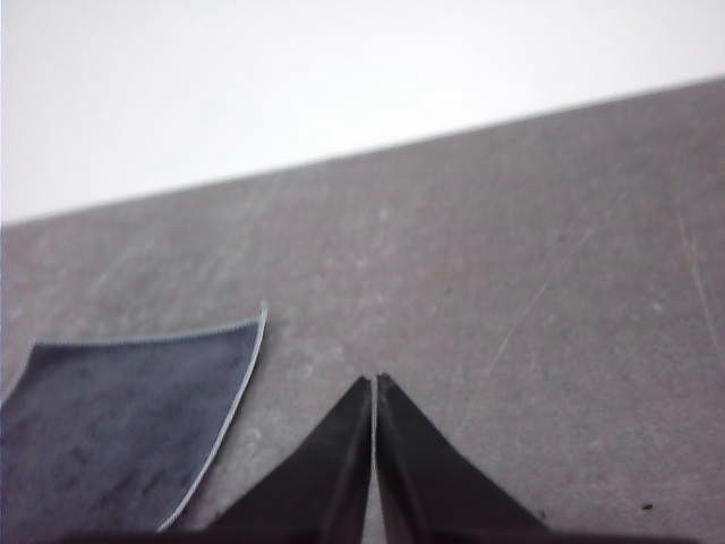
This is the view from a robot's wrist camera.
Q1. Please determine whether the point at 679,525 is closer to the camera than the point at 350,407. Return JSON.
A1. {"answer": false}

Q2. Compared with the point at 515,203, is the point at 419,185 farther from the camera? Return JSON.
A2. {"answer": true}

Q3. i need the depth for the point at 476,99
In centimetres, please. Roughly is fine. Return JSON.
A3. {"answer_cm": 68}

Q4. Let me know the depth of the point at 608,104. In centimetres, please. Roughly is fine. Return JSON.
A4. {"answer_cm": 65}

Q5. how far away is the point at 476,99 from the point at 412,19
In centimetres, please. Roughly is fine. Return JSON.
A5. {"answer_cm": 13}

